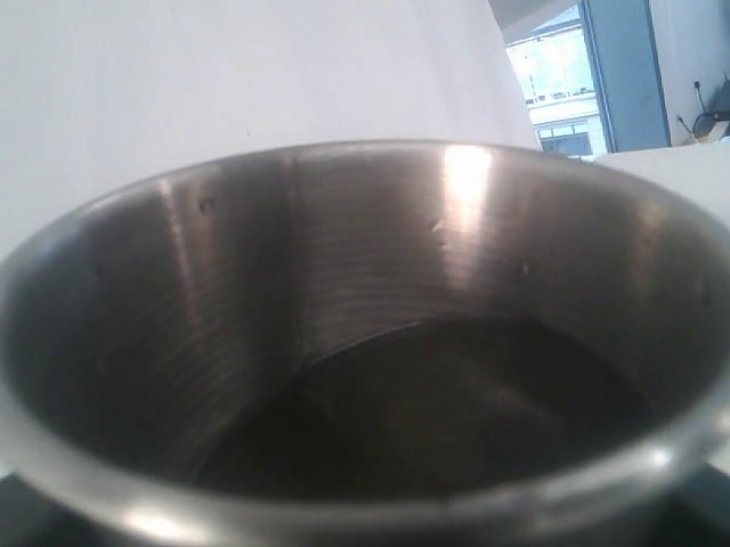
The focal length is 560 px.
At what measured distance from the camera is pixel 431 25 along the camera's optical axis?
534mm

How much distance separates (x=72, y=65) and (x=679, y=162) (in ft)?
2.222

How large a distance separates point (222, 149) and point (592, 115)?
2390mm

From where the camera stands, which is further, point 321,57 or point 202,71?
point 321,57

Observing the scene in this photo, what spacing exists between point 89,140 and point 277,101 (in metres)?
0.138

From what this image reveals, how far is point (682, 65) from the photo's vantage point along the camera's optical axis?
2.377m

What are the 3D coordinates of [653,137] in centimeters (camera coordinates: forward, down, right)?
(234.2, -46.0, 119.5)

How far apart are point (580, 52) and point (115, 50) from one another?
8.070 feet

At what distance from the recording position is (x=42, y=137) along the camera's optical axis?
309 mm

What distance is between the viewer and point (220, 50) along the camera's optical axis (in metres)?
0.385

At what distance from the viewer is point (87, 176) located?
32.5 centimetres

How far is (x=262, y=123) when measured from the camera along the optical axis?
407 millimetres

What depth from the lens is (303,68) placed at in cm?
43.3

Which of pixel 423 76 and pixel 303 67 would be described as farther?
pixel 423 76

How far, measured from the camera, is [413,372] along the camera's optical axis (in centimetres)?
15.9

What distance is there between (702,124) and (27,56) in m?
2.694

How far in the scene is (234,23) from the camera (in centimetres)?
39.2

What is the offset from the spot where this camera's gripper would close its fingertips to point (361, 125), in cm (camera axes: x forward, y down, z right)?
(35.4, -13.5, -0.4)

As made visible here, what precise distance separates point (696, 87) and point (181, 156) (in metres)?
2.690

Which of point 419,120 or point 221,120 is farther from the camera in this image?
point 419,120

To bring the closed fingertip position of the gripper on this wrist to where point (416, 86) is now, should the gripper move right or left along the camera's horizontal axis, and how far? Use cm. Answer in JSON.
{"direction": "right", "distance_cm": 4.8}

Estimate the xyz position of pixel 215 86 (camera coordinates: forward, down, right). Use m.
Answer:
(0.382, -0.110, -0.101)

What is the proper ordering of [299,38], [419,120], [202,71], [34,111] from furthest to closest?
[419,120], [299,38], [202,71], [34,111]

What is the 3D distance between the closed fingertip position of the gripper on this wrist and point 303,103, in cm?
34.8

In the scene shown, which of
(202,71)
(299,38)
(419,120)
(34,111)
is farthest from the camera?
(419,120)

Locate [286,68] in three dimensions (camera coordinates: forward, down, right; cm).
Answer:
(42.2, -13.5, -5.8)
